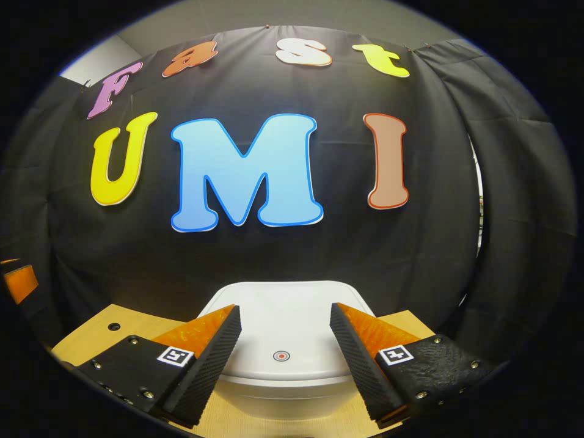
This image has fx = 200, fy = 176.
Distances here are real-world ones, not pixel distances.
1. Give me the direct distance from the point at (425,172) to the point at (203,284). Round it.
72 centimeters
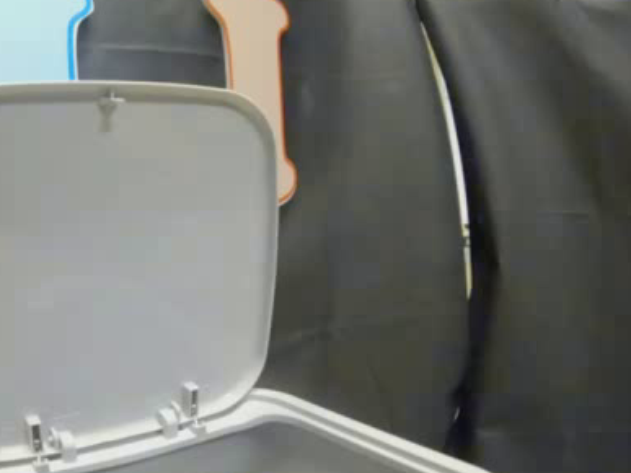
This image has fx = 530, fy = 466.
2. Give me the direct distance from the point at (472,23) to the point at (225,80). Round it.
32 centimeters
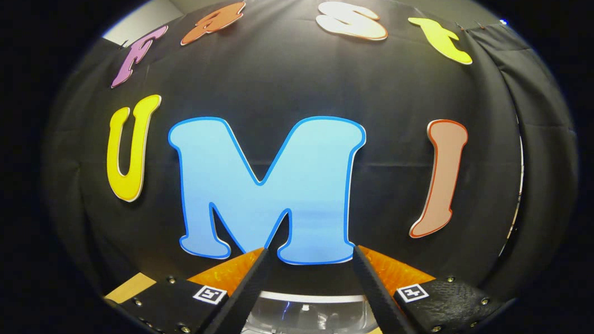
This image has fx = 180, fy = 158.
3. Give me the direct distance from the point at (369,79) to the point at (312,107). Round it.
13 centimeters
